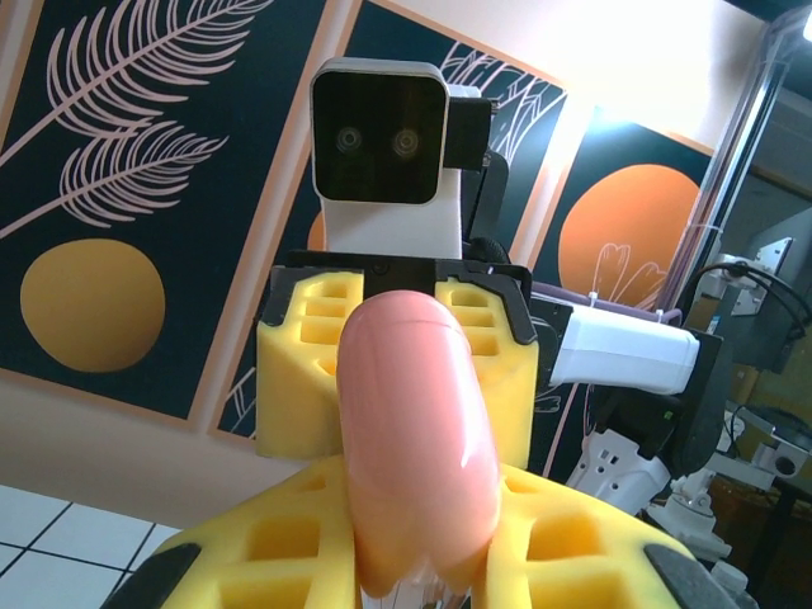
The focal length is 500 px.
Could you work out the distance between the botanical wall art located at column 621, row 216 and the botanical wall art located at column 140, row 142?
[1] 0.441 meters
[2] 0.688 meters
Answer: 2
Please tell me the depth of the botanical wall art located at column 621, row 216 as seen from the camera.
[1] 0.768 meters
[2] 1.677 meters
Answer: 1
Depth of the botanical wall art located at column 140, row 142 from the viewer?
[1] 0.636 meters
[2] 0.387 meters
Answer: 1
